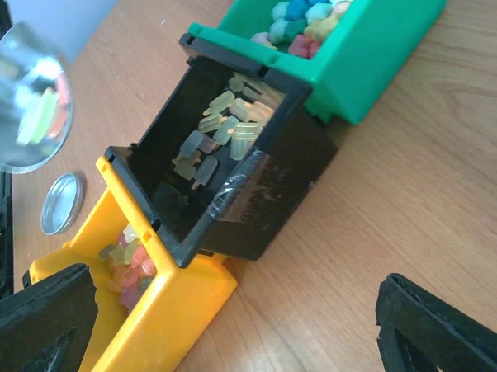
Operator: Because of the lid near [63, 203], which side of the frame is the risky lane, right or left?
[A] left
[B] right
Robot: A
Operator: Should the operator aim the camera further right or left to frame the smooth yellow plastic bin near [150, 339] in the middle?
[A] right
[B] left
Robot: B
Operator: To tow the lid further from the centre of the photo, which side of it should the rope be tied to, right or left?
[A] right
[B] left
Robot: B
